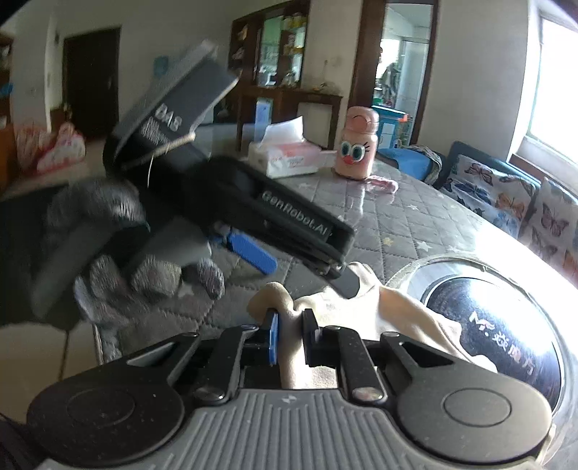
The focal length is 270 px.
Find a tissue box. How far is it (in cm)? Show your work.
Location: (277, 160)
Edge pixels: (286, 143), (286, 176)
Size in the image = 176 - 143 = 33 px
Real size ≈ 6.2 cm
Depth = focal length × real size / size in the image = 270 × 6.2 / 33 = 50.7 cm
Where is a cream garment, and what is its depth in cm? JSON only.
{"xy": [378, 309], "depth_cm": 22.1}
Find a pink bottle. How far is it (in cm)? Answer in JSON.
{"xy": [356, 152], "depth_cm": 50.2}
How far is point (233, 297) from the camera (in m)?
0.244
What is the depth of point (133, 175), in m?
0.123
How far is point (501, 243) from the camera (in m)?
0.406
